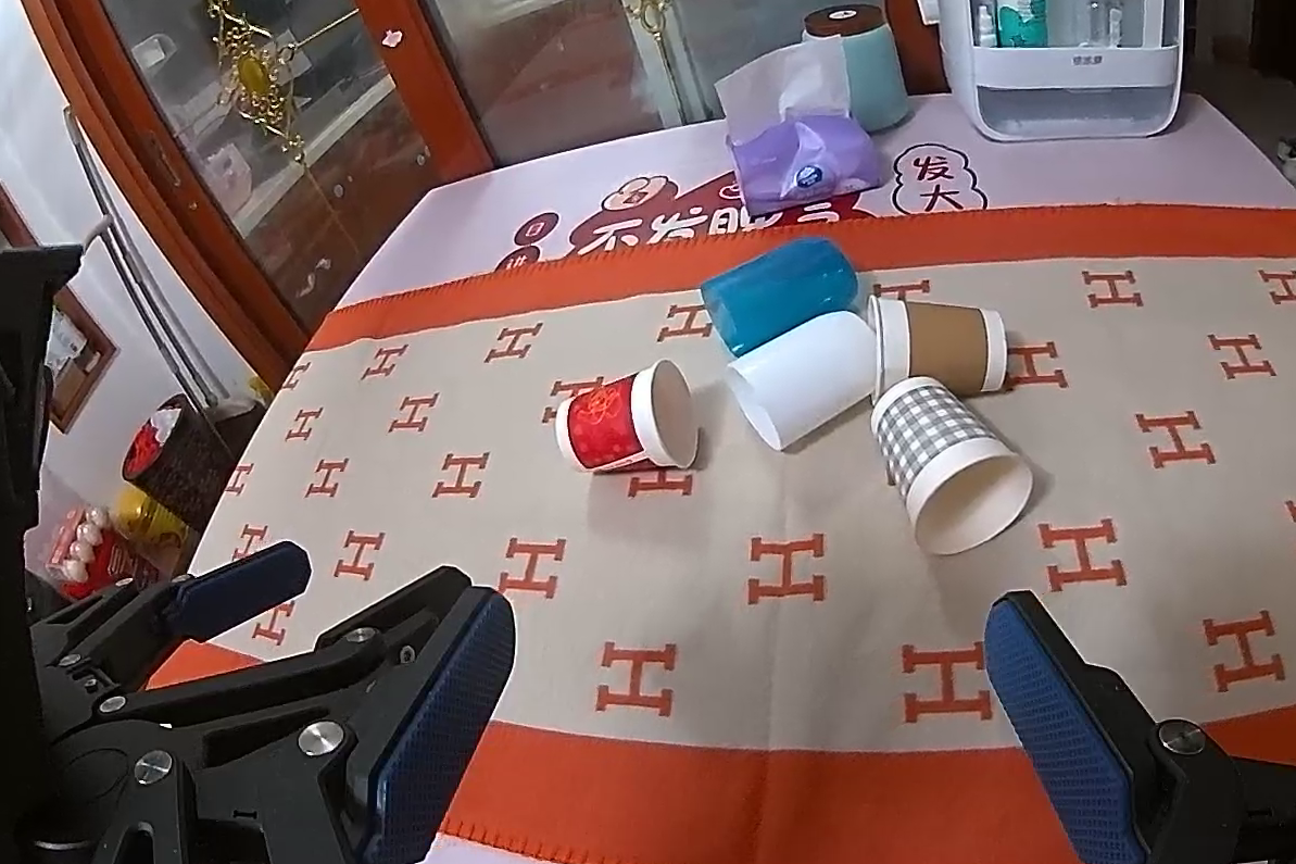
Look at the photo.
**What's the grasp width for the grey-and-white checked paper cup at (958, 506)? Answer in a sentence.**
Edge to edge, the grey-and-white checked paper cup at (958, 506) spans 6.3 centimetres.

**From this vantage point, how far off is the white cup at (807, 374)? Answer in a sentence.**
Seen from the camera, the white cup at (807, 374) lies at a depth of 43.0 centimetres.

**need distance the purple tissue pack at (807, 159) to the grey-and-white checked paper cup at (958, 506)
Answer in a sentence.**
The vector from the purple tissue pack at (807, 159) to the grey-and-white checked paper cup at (958, 506) has a length of 39.5 centimetres.

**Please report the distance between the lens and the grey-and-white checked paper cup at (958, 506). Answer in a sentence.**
The grey-and-white checked paper cup at (958, 506) sits 38.5 centimetres from the camera.

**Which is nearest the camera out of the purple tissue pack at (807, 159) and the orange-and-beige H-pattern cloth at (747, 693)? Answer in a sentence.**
Measured from the camera, the closer of the purple tissue pack at (807, 159) and the orange-and-beige H-pattern cloth at (747, 693) is the orange-and-beige H-pattern cloth.

